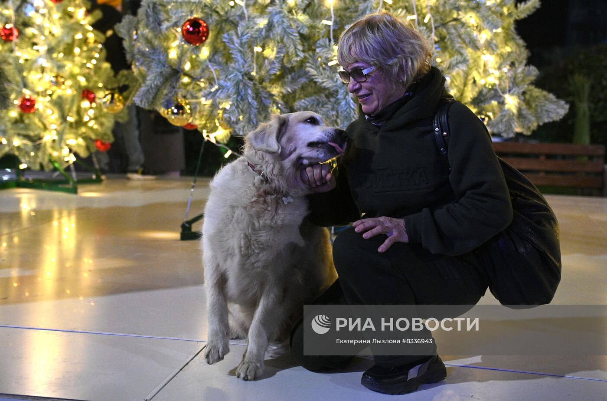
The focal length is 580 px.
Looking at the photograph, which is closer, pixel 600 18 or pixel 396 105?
pixel 396 105

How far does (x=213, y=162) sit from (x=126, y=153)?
1.19 meters

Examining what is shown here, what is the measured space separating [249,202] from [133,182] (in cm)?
507

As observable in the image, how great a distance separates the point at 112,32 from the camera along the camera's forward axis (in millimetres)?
6125

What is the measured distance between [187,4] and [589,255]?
2.77 m

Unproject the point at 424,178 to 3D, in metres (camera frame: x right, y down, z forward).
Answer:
(0.35, -0.07, 1.71)

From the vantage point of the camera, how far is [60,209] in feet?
15.7

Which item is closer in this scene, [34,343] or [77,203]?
[34,343]

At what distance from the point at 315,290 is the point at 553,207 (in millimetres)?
3967

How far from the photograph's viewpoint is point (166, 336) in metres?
2.11

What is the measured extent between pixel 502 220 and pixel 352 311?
1.86 feet

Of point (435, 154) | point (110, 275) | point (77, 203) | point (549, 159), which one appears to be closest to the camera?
point (435, 154)

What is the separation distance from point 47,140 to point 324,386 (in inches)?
181

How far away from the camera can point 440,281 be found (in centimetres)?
169

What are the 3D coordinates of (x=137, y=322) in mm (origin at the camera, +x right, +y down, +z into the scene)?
(-639, 470, 2242)

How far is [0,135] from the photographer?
5277mm

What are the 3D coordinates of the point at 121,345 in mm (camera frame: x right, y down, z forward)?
(-628, 498, 2006)

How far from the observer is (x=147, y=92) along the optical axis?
3.48 meters

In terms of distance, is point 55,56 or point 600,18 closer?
point 55,56

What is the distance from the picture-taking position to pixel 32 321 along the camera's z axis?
87.0 inches

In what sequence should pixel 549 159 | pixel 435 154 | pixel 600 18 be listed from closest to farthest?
1. pixel 435 154
2. pixel 549 159
3. pixel 600 18

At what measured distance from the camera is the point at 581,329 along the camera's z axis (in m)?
2.24

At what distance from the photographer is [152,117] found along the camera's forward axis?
23.8ft
